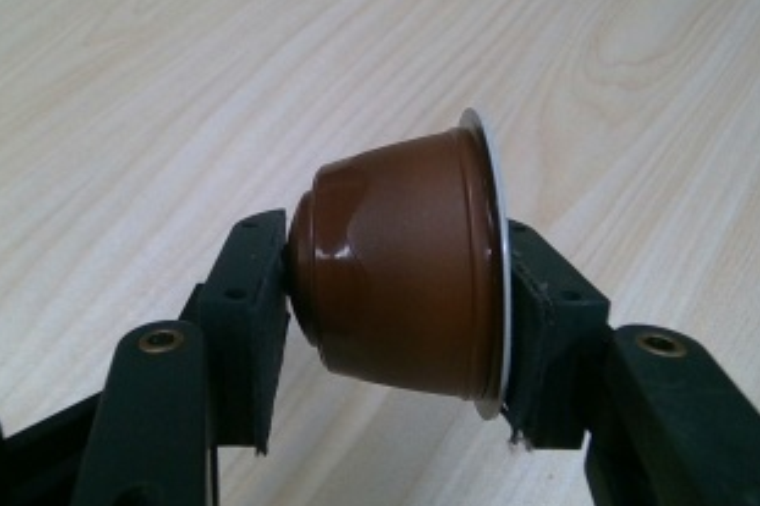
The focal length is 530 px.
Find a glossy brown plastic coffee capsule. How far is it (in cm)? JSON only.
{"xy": [401, 265], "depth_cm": 8.4}
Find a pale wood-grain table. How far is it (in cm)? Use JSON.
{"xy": [62, 84], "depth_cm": 21.1}
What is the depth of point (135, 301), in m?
0.169
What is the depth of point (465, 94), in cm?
21.5
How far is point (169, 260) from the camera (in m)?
0.176
